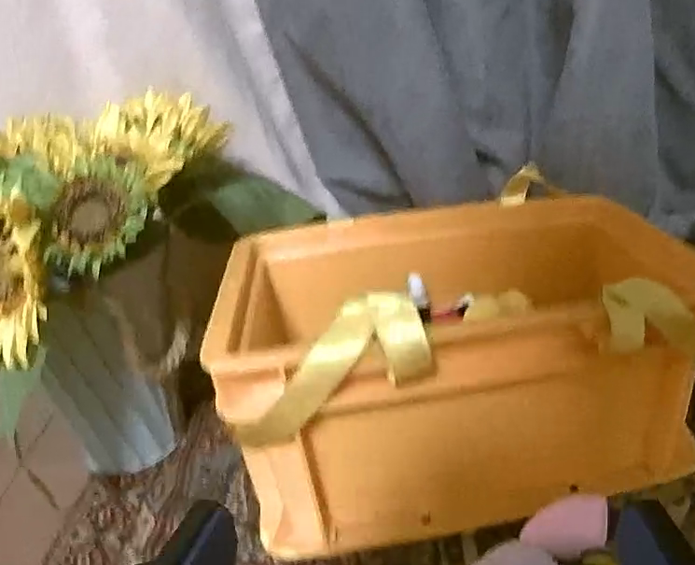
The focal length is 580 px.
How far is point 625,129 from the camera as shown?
16.81 inches

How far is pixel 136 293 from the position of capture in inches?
14.29

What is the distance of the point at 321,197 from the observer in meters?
0.562

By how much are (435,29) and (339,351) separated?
0.309 m

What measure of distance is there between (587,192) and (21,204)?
1.396ft

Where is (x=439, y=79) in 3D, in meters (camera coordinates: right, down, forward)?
(0.070, -0.164, 0.437)

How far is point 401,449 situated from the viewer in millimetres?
297

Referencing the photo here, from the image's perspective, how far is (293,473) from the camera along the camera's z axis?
295mm

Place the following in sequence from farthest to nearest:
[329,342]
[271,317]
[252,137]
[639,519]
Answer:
[252,137], [271,317], [329,342], [639,519]

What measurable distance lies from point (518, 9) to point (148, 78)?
1.035 feet

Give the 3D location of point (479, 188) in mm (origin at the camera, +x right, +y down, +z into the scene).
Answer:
(114, -85, 493)

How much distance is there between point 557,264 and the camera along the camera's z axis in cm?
43.4

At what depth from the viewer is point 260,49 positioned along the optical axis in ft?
1.673

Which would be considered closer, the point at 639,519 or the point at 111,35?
the point at 639,519

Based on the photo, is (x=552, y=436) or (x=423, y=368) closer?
(x=423, y=368)

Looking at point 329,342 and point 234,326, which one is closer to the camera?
point 329,342

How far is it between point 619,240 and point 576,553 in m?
0.227

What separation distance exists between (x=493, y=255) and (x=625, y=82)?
0.183 meters

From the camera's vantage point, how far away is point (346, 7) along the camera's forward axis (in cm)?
41.9

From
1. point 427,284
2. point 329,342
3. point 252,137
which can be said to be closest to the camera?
point 329,342

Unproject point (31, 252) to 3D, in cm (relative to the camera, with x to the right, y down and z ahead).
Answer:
(-16.2, -1.9, 26.2)

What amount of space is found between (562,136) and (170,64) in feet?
1.081

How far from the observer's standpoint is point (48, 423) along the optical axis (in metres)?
0.491
